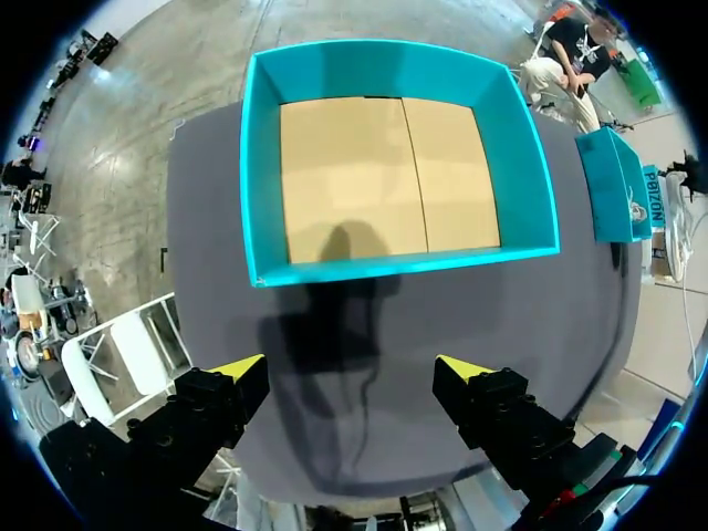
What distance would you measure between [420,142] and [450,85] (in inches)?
4.95

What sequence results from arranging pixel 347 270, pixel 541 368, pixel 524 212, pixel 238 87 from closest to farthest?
1. pixel 347 270
2. pixel 524 212
3. pixel 541 368
4. pixel 238 87

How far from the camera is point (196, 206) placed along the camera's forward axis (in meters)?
0.33

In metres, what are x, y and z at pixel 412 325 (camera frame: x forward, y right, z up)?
(0.360, 0.096, -0.088)

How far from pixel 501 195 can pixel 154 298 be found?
65.79 inches

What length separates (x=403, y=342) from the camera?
1.186ft

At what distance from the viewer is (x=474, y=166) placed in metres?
0.34

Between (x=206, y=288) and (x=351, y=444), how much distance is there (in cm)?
40.4

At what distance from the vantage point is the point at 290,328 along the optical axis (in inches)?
13.87

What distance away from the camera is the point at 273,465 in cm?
37.9

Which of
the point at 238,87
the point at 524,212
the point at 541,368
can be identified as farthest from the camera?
the point at 238,87

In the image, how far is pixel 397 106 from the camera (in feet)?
1.06

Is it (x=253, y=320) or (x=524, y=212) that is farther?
(x=253, y=320)

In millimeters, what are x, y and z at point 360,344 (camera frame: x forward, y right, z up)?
(359, 13, -117)

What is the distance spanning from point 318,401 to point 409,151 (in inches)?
17.72

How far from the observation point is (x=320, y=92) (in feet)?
0.97

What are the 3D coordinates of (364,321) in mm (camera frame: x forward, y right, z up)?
(356, 19, -78)

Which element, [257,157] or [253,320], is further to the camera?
[253,320]

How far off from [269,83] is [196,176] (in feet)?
0.68

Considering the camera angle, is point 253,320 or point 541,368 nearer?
point 253,320

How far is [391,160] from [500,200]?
0.657 ft

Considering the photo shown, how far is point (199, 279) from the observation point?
33.9 cm

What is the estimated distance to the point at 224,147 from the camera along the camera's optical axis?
324mm
